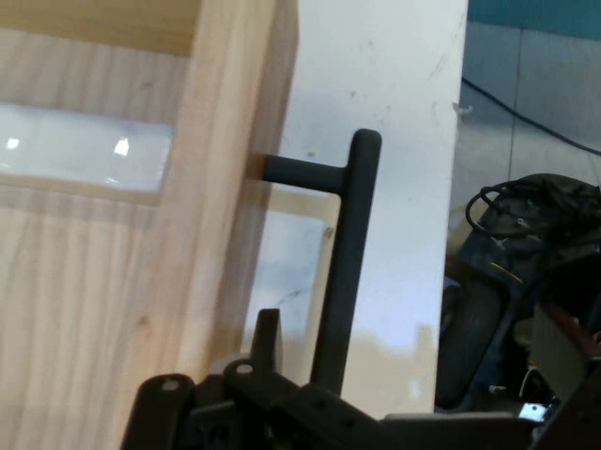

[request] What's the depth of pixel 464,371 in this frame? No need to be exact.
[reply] Around 712 mm
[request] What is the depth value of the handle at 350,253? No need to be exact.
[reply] Around 270 mm
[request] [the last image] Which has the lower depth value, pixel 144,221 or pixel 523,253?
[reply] Pixel 144,221
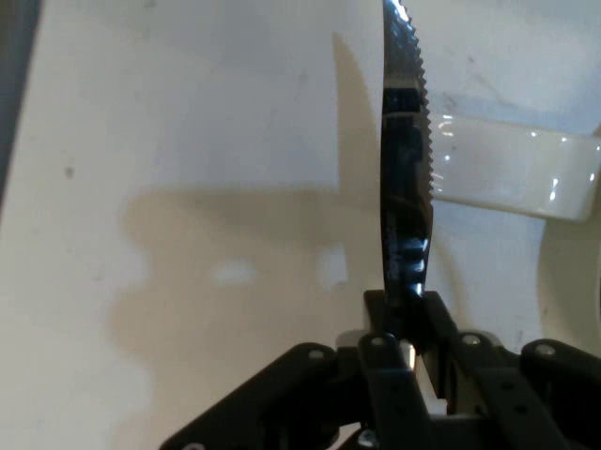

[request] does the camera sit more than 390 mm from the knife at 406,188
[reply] No
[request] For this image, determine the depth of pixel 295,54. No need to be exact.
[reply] Around 234 mm
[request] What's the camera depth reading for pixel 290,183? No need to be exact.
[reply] Around 239 mm
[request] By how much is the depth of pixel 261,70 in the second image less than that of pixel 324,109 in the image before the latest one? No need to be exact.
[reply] 127 mm
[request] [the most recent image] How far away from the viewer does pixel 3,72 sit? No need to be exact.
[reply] Around 246 mm
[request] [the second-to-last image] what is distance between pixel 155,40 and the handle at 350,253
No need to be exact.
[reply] Around 172 mm
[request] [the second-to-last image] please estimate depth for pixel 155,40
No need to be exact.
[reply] Around 329 mm
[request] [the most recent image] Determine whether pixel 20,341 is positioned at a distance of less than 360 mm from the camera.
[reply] Yes
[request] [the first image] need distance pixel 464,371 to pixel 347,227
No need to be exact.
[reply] Around 509 mm
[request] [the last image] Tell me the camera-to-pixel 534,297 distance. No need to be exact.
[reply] Around 234 mm
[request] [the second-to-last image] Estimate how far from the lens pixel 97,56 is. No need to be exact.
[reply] Around 341 mm
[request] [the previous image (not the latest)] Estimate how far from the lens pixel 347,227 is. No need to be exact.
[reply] Around 273 mm
